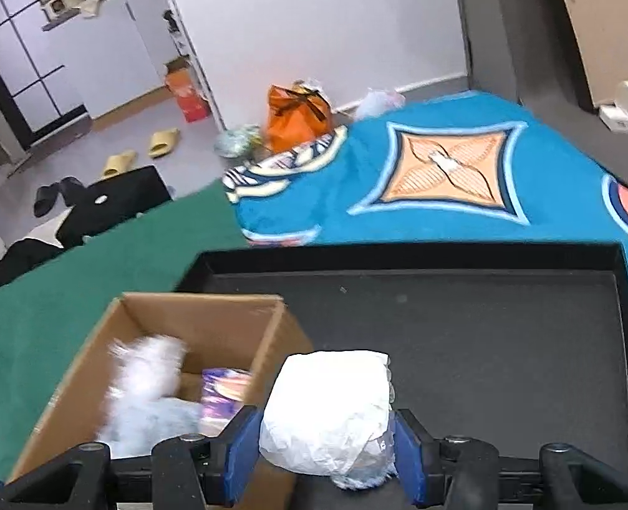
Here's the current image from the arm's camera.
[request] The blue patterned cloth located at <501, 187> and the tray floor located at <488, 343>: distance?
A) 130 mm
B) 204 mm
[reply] B)
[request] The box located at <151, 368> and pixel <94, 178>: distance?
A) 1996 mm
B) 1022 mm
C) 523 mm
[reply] A)
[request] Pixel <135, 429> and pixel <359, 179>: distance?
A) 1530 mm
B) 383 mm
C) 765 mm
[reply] B)
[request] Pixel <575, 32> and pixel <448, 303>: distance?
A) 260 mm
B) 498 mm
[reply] B)
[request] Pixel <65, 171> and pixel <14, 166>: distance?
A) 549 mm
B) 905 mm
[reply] B)
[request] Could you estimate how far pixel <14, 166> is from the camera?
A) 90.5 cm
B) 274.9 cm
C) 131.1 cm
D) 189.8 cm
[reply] B)
